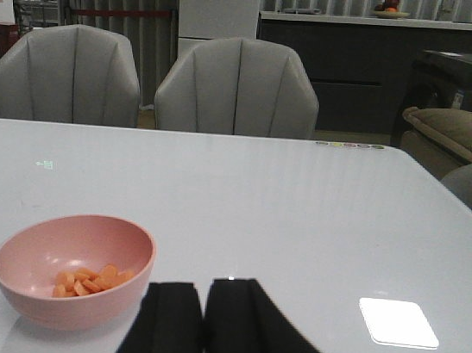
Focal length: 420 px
**fingertips to the bowl at (51,247), forward component along the approach axis only?**
26.9 cm

**right shift needed to reach the bowl at (51,247)?**
No

